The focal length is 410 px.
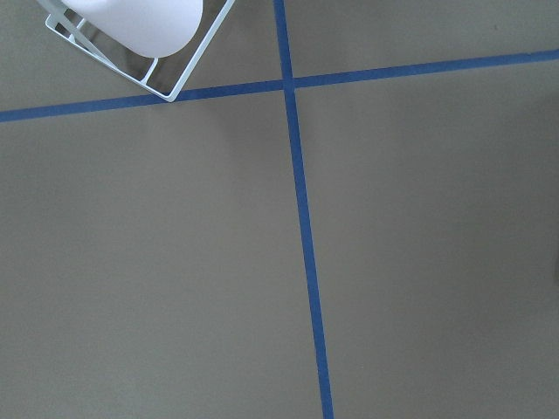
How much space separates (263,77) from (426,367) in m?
0.315

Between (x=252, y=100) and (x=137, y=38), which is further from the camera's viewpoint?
(x=252, y=100)

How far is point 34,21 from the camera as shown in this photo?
0.380 metres

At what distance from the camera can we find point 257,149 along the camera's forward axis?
38.3 cm

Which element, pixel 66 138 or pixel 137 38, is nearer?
pixel 137 38

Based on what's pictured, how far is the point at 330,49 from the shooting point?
15.17 inches

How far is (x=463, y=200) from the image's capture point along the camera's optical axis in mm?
386

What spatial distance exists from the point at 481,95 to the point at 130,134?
33.5 cm

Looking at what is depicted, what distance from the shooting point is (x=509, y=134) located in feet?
1.274

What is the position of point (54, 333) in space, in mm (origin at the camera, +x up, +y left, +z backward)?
(-113, 210, -377)

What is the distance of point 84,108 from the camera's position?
38.0 centimetres

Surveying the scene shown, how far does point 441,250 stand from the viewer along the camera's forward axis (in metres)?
0.386

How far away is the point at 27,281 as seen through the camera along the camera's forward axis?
37.7 centimetres

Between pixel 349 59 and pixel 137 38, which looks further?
pixel 349 59

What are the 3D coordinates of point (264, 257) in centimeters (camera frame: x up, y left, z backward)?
(-4.3, 1.5, -38.2)

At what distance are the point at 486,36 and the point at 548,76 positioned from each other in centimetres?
7.2

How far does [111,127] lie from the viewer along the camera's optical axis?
380 mm

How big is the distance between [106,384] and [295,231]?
0.226m

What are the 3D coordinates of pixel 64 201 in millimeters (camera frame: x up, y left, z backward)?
(10, 201, -378)

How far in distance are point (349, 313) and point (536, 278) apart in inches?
7.19

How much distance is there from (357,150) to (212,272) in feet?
0.586
